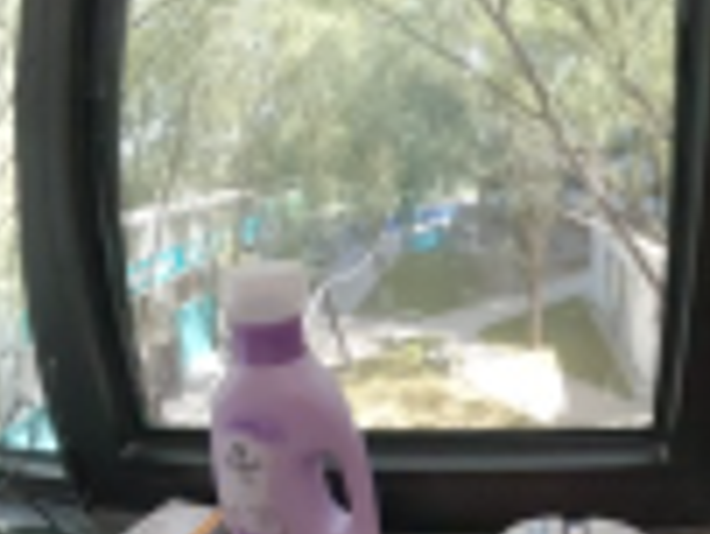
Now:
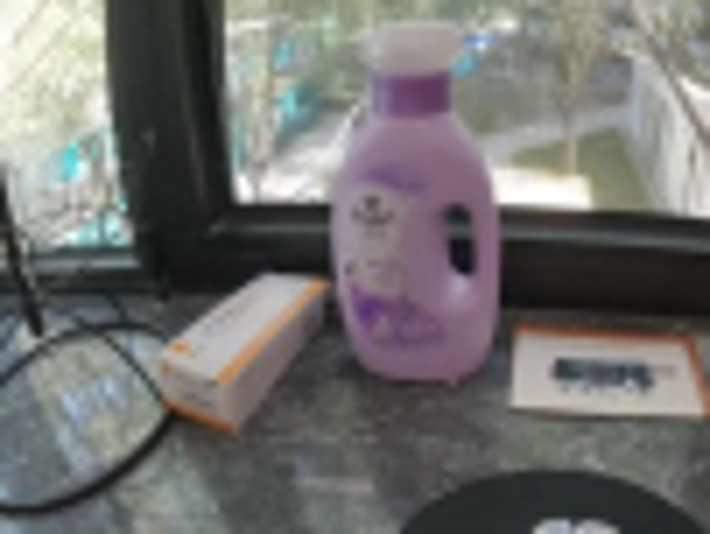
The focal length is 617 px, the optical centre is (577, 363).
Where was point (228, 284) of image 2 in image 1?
[143, 506]
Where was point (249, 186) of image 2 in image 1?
[158, 409]
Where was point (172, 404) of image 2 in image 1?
out of view
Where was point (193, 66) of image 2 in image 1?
[91, 292]
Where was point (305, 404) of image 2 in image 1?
out of view
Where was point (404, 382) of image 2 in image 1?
out of view
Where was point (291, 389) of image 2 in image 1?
out of view
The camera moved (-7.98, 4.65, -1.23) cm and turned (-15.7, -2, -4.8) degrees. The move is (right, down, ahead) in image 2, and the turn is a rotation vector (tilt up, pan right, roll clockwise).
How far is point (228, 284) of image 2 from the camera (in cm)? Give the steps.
Match in image 1: (143, 506)
Lens distortion: too large to triangulate
Estimated depth ≈ 55.0 cm
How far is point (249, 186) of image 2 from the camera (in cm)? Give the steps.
Match in image 1: (158, 409)
Lens distortion: too large to triangulate
Estimated depth ≈ 55.1 cm
